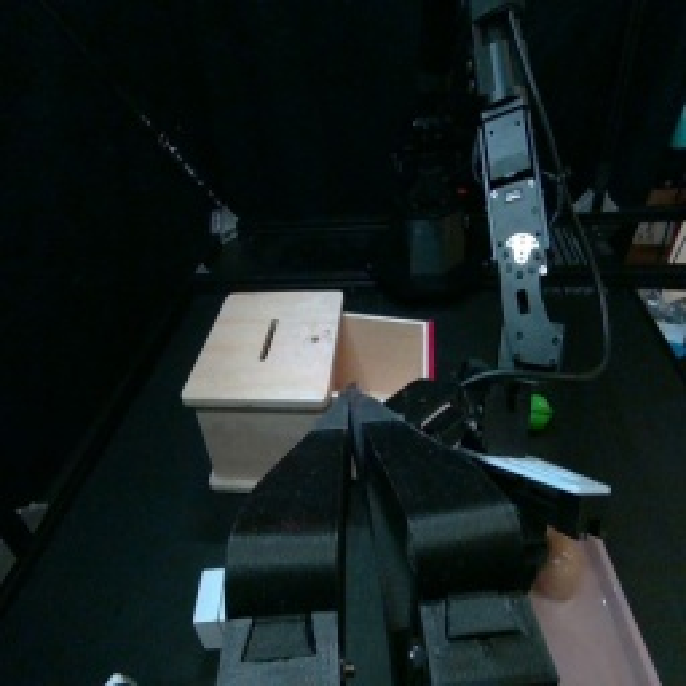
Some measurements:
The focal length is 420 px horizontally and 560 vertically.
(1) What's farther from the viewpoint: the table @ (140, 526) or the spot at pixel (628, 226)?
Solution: spot at pixel (628, 226)
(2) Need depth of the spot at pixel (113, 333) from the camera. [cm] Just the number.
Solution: 64.8
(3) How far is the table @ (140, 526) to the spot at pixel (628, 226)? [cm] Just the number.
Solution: 88.1
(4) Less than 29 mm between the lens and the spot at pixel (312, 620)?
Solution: no
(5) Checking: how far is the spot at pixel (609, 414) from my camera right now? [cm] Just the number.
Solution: 51.8
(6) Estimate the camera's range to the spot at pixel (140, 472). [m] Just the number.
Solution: 0.531
